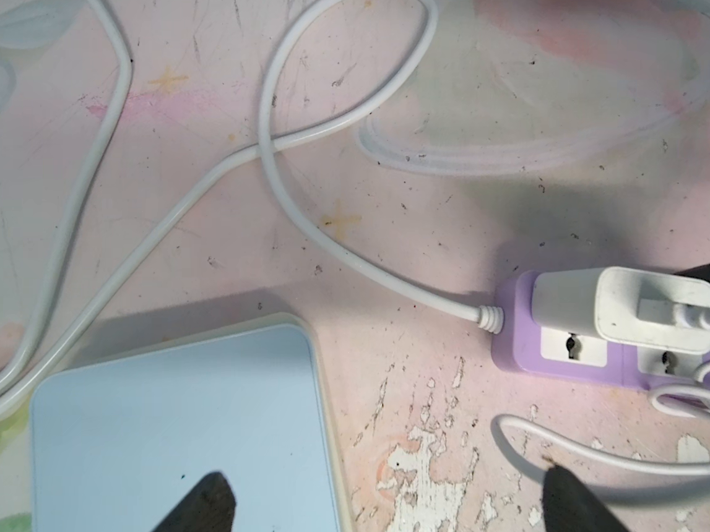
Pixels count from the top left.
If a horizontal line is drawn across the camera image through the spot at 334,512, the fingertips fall above it.
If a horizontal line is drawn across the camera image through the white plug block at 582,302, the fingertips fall below it.
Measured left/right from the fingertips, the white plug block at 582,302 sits 7.5 cm right.
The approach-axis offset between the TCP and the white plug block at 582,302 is 6.9 cm.
